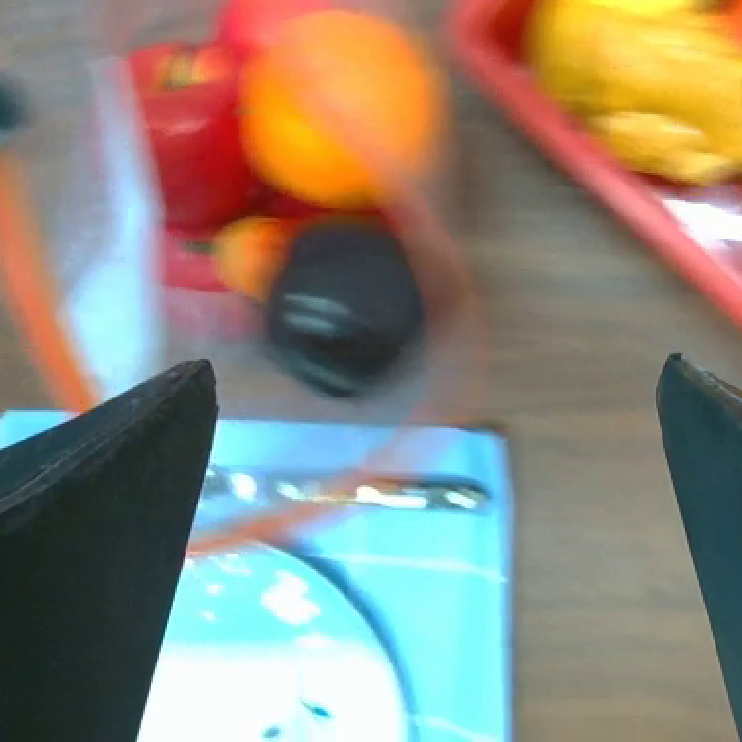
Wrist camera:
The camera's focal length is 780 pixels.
### How deep is the red apple at <187, 85> relative to the fingertips, in the gripper's pointing direction? Tell me briefly.
Around 18.2 centimetres forward.

### Distance, please: fingertips to the orange at <344, 93>. Tell me briefly.
About 14.7 centimetres.

### Is the red apple at <187, 85> left or right of the gripper, and by how much? Tell me briefly.
10.3 centimetres left or so.

